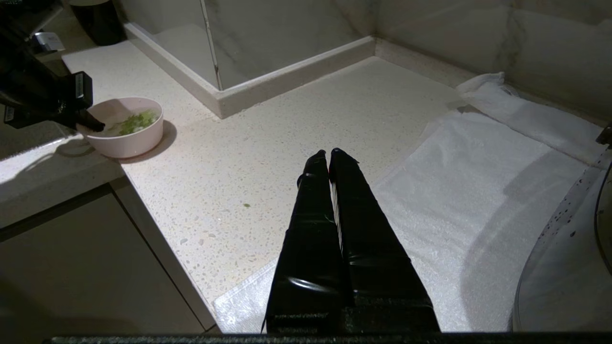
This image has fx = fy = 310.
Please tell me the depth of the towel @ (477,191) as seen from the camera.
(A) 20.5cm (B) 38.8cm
B
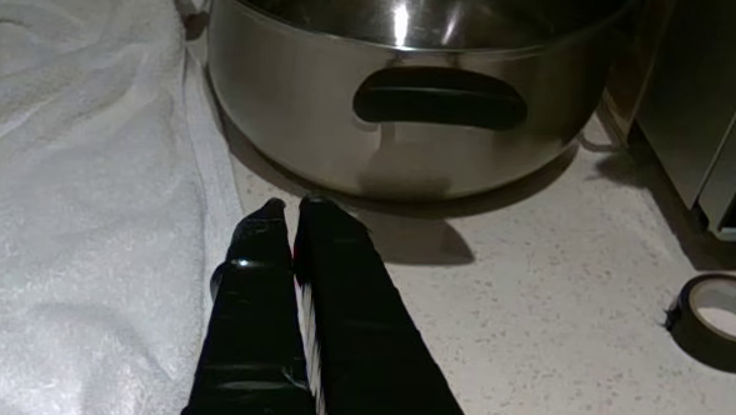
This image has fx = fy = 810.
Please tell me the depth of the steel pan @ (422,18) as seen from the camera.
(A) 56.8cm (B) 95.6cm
A
